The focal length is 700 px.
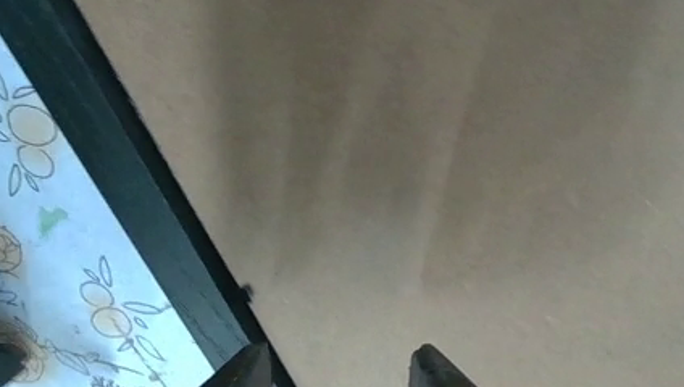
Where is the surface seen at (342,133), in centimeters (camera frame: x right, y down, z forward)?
(0.0, -1.2, 14.9)

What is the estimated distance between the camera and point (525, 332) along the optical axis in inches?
6.45

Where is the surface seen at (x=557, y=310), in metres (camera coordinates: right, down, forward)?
(0.050, 0.027, 0.159)

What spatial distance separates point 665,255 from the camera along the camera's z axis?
148 mm

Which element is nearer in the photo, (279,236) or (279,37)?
(279,37)

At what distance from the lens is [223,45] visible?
145 mm

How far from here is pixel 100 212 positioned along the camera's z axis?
18.2cm

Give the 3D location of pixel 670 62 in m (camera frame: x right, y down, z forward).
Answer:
(0.060, -0.024, 0.130)

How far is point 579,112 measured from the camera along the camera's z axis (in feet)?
0.45

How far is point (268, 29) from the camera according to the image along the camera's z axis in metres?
0.14

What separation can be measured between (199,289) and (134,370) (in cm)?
5.3

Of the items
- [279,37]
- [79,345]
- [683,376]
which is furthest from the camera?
[79,345]

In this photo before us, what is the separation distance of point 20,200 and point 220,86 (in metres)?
0.07

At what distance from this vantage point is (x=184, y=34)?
14.6cm

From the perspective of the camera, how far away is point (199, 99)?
0.497 ft

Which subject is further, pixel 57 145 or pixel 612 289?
pixel 57 145

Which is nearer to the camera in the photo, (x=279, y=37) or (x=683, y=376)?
(x=279, y=37)

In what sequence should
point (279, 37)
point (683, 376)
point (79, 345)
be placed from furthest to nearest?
point (79, 345), point (683, 376), point (279, 37)

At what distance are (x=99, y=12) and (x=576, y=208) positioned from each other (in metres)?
0.11

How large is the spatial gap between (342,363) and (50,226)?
86 mm

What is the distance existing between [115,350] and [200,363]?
0.03 metres

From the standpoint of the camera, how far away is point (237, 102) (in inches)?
5.90

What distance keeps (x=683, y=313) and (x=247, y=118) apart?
4.16 inches
